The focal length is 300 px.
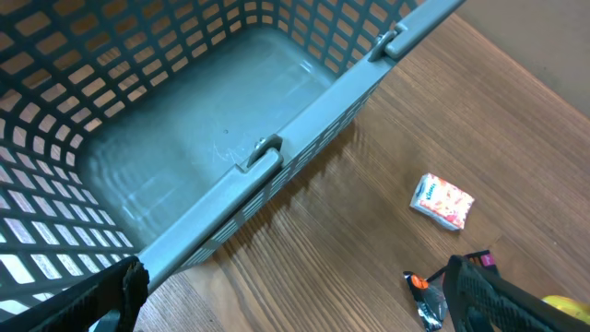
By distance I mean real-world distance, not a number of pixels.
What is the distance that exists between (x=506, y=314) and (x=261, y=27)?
494mm

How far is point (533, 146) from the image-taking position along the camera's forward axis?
0.48 metres

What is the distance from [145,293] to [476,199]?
0.47 meters

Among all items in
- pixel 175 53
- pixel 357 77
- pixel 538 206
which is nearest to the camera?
pixel 357 77

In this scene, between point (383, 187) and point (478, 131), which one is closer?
point (383, 187)

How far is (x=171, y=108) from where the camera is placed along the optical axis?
1.397 feet

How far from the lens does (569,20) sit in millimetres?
460

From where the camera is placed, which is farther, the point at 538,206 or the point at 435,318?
the point at 538,206

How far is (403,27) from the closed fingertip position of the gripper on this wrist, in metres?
0.16

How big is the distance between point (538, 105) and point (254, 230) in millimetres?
522

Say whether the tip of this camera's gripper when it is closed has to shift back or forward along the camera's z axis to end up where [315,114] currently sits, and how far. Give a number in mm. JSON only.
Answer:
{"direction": "forward", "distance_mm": 66}

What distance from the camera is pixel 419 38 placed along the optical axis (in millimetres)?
178

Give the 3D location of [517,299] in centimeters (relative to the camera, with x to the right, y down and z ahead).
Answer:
(4.9, 2.9, 6.5)

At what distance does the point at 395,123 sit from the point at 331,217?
18.9 centimetres

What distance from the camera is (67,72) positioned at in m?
0.32

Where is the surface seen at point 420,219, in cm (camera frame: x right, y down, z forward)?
(17.9, 7.4, 42.6)

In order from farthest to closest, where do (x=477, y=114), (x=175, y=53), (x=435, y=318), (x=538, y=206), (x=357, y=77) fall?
(x=477, y=114) > (x=538, y=206) > (x=175, y=53) > (x=435, y=318) > (x=357, y=77)

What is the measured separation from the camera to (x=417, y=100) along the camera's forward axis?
0.50m

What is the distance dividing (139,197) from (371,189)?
1.037 ft

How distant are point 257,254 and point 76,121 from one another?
282mm

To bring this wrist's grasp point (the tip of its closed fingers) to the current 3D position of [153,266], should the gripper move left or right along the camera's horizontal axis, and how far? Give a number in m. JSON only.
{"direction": "left", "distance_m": 0.058}

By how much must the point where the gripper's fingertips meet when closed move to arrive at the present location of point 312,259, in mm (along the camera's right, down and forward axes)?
(24, 89, 302)

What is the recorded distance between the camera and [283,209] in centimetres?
41.8

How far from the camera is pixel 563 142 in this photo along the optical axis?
1.595 ft

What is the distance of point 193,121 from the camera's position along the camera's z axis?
0.42m

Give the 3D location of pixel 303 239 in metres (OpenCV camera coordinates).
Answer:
(0.011, 0.098, 0.406)

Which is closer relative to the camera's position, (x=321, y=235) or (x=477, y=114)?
(x=321, y=235)
